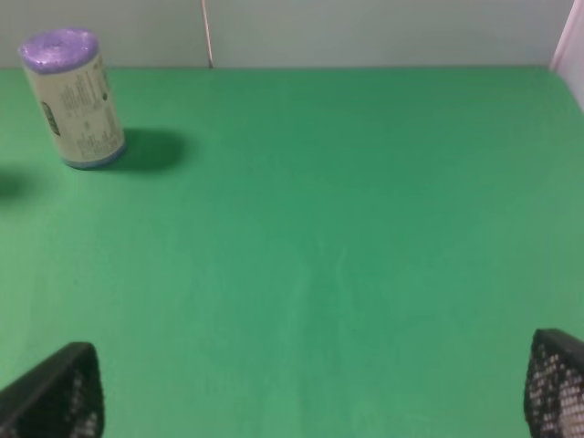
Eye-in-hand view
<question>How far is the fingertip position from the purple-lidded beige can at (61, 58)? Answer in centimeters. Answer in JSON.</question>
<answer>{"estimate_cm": 40}</answer>
